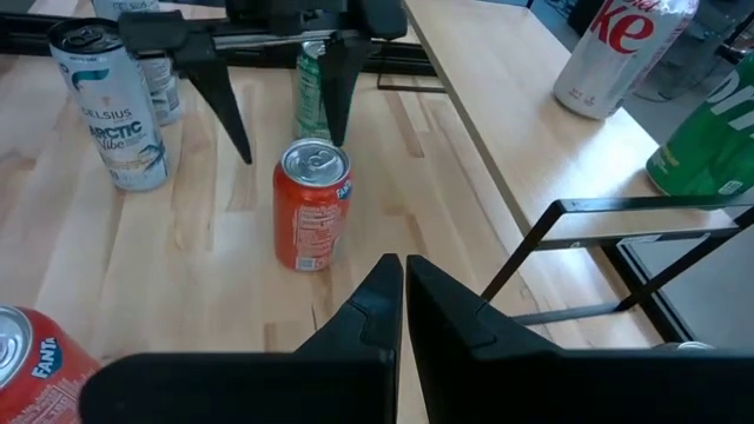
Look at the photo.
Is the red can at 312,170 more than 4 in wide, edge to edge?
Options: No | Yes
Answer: No
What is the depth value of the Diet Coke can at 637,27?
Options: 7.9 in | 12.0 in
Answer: 12.0 in
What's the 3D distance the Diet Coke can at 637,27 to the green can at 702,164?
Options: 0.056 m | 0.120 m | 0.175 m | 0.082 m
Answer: 0.120 m
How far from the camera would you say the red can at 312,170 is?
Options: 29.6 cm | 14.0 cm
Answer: 29.6 cm
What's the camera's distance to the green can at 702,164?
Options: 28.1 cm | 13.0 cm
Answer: 28.1 cm
